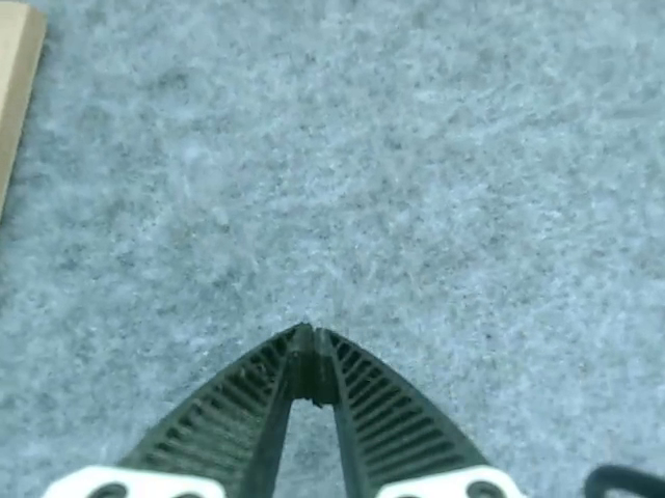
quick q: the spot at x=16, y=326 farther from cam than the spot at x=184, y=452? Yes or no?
Yes.
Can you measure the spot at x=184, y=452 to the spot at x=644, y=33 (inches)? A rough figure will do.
About 6 inches.
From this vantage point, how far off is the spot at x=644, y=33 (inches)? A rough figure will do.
About 5 inches.
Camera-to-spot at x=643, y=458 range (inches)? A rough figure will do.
About 5 inches.
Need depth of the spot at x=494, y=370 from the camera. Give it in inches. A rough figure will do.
About 5 inches.
